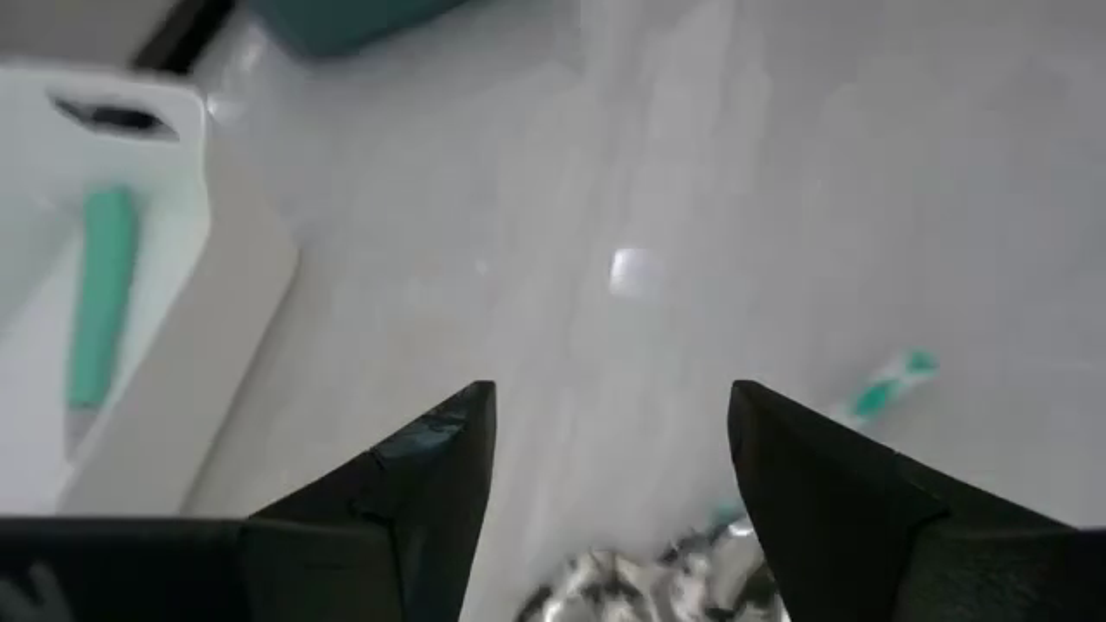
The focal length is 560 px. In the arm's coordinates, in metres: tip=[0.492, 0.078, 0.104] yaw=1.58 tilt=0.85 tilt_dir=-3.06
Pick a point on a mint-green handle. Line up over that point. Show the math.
Mint-green handle: pixel (109, 204)
Going straight down, the gripper lands at: (611, 506)
Offset right in the picture ≈ -0.225 m
Offset up in the picture ≈ 0.134 m
Picture right, in the arm's axes = (cos(yaw), sin(yaw)) = (cos(1.58), sin(1.58)) = (-0.009, 1.000)
Picture up, in the arm's axes = (-sin(yaw), cos(yaw)) = (-1.000, -0.009)
Move = offset right × picture right + offset up × picture up = -0.225 × (-0.009, 1.000) + 0.134 × (-1.000, -0.009) = (-0.132, -0.226) m
Goal = tip + move = (0.492, 0.078) + (-0.132, -0.226) = (0.360, -0.148) m
Length of the move = √((-0.132)² + (-0.226)²) = 0.262 m
Lined up before moving (within 0.02 m)? 0.262 ≥ 0.02, so no
